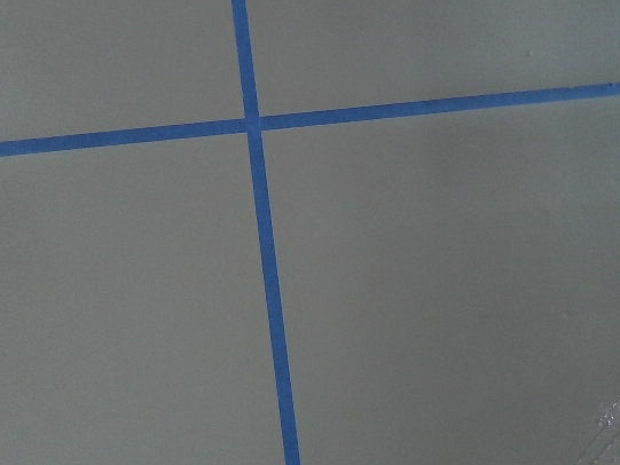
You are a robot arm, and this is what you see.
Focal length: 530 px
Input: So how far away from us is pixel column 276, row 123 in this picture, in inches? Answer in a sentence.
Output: Looking through the camera, pixel column 276, row 123 is about 14.7 in away.
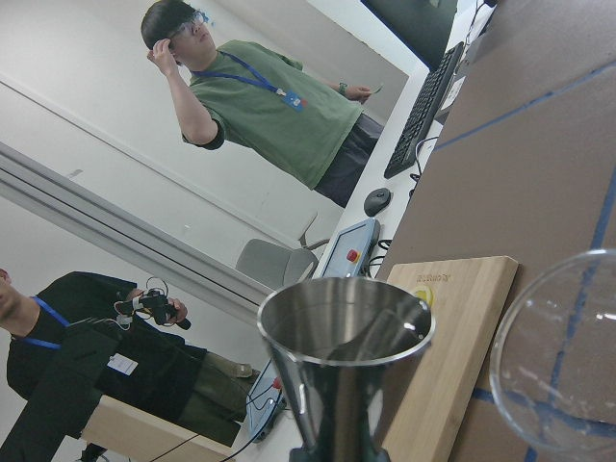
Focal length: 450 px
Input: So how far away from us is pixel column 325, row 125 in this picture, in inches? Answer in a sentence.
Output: Looking through the camera, pixel column 325, row 125 is about 65.0 in away.
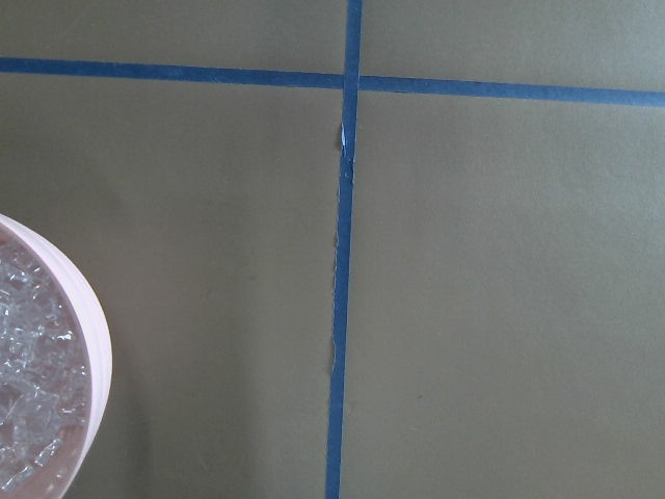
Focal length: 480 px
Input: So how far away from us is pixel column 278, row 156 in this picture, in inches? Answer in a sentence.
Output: Looking through the camera, pixel column 278, row 156 is about 13.1 in away.
